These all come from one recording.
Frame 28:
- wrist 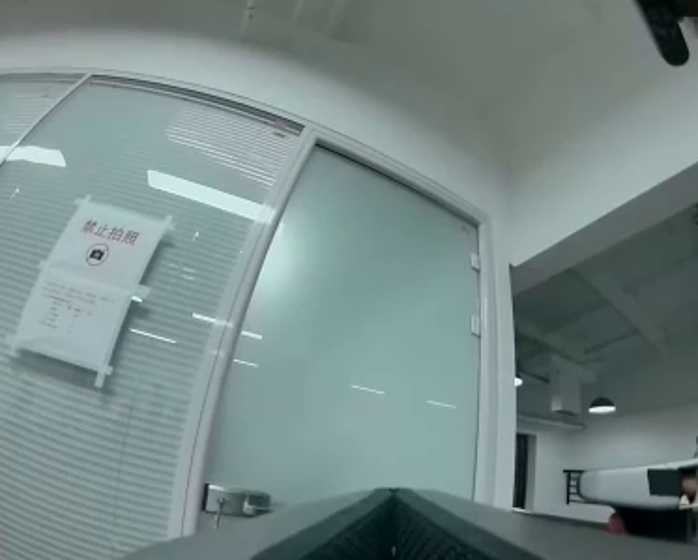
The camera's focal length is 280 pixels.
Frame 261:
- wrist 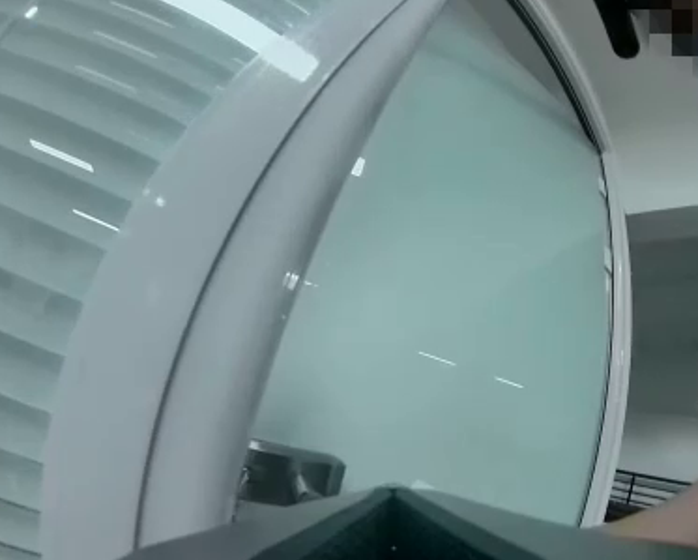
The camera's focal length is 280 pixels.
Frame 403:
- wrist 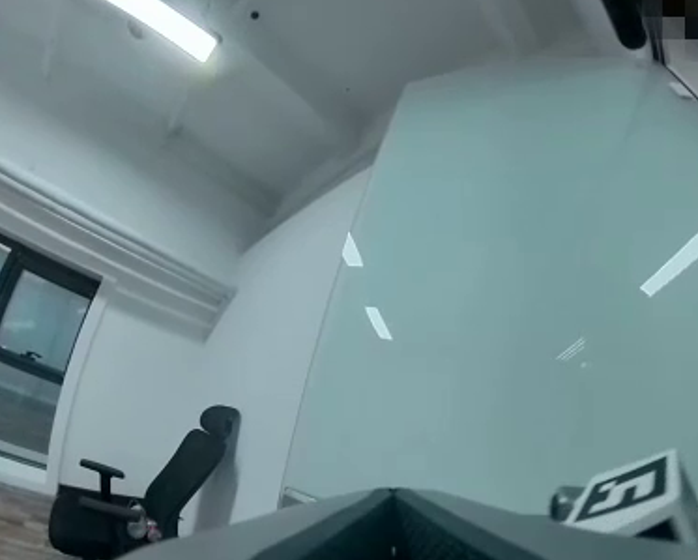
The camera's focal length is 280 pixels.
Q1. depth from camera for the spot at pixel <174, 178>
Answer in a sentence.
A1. The depth at the spot at pixel <174, 178> is 7.9 feet.

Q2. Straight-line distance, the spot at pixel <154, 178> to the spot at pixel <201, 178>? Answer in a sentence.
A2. The distance of the spot at pixel <154, 178> from the spot at pixel <201, 178> is about 1.4 feet.

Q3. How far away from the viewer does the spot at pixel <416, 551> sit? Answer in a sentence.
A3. The spot at pixel <416, 551> sits 0.2 feet from the camera.

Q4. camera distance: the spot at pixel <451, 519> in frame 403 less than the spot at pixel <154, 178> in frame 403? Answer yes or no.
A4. yes

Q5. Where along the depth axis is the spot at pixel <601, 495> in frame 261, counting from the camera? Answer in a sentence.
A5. The depth at the spot at pixel <601, 495> in frame 261 is 1.3 feet.

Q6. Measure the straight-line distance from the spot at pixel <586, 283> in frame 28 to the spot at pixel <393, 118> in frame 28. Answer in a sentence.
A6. The straight-line distance between the spot at pixel <586, 283> in frame 28 and the spot at pixel <393, 118> in frame 28 is 10.0 feet.

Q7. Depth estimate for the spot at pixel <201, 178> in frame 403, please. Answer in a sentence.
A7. The spot at pixel <201, 178> in frame 403 lies at roughly 8.5 feet from the camera.

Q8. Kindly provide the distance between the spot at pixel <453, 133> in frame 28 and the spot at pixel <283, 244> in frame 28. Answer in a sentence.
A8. Going straight from the spot at pixel <453, 133> in frame 28 to the spot at pixel <283, 244> in frame 28 covers 4.4 feet.

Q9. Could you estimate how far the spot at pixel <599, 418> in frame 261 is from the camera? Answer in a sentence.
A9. The spot at pixel <599, 418> in frame 261 has a depth from the camera of 1.5 feet.

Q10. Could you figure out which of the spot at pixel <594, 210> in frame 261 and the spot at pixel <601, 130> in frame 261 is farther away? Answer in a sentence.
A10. Looking at the spot at pixel <594, 210> in frame 261 and the spot at pixel <601, 130> in frame 261, the one further back is the spot at pixel <601, 130> in frame 261.

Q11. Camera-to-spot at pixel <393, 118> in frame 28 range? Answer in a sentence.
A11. The spot at pixel <393, 118> in frame 28 has a depth from the camera of 4.7 feet.

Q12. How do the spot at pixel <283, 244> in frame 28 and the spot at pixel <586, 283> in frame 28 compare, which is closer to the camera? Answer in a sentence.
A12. Comparing how far the spot at pixel <283, 244> in frame 28 and the spot at pixel <586, 283> in frame 28 are from the camera, the nearer is the spot at pixel <283, 244> in frame 28.

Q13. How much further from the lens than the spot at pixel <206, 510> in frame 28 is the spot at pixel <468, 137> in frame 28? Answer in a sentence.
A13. The additional distance from the camera to the spot at pixel <468, 137> in frame 28, beyond the spot at pixel <206, 510> in frame 28, is 3.9 feet.

